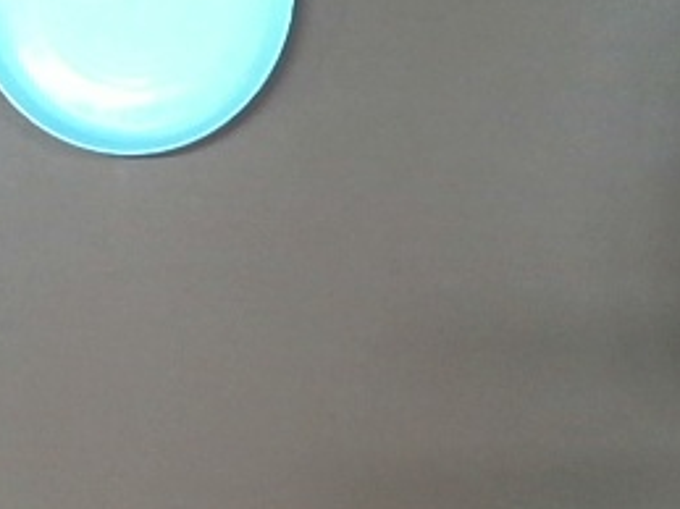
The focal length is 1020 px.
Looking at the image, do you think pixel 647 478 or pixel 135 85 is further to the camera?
pixel 647 478

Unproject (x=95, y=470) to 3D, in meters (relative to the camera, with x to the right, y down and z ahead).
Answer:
(-0.150, 0.133, 0.606)

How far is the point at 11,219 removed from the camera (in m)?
0.59

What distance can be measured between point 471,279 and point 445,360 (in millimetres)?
51

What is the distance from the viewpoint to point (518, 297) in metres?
0.62

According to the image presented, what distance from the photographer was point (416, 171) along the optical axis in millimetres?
611

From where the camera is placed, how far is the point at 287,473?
2.016 feet

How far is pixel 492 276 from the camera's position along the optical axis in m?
0.62

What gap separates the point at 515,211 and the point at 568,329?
0.254 ft

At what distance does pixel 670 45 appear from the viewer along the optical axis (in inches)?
24.30

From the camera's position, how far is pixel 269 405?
0.61 m

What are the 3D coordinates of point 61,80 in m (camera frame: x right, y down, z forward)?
(-0.160, -0.100, 0.587)

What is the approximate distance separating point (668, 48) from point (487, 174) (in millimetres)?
123

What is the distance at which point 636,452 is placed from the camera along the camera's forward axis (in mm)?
629

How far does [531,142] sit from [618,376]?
149mm

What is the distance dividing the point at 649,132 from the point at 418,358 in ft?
0.61

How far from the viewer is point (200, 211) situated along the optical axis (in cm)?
60.3

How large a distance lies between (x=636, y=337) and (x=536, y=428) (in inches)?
3.15

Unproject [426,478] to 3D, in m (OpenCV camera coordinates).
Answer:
(0.053, 0.138, 0.621)
